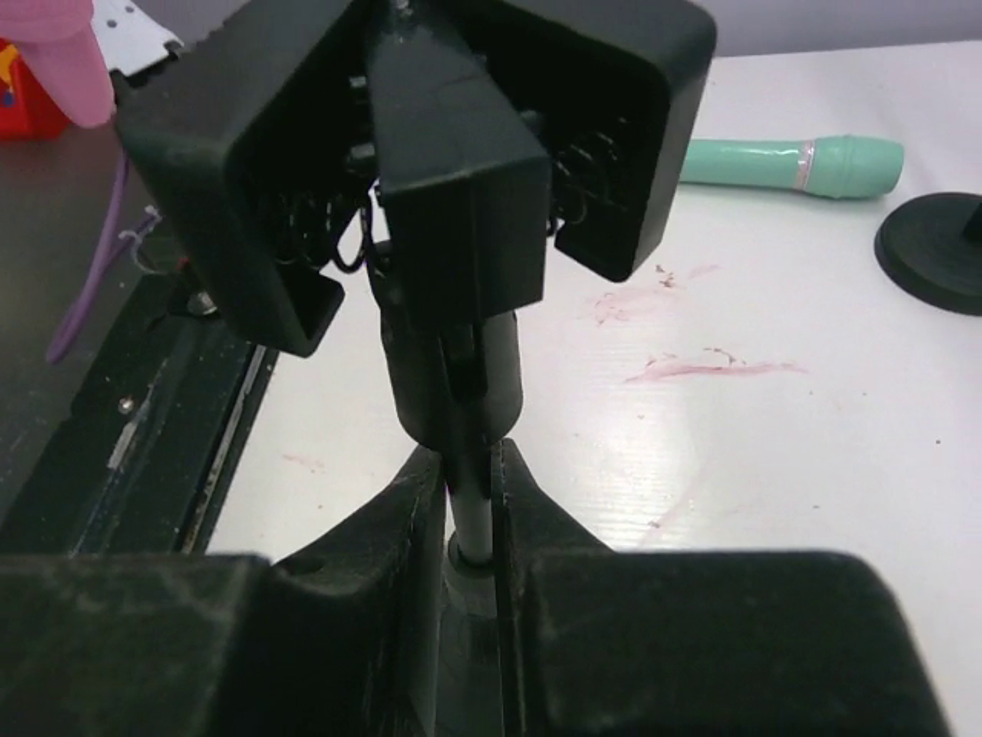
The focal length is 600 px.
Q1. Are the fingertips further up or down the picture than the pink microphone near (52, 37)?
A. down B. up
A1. A

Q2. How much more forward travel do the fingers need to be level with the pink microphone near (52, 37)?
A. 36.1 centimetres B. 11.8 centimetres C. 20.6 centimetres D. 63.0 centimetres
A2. B

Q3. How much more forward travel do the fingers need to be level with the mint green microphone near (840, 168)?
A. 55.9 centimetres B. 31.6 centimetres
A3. B

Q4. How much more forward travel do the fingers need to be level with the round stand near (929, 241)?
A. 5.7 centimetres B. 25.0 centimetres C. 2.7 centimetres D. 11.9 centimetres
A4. B

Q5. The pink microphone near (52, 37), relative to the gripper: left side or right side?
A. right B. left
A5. B

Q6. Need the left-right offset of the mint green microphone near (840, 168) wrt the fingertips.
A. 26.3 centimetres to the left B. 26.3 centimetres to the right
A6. B

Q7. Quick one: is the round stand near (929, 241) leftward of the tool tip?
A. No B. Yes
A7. A

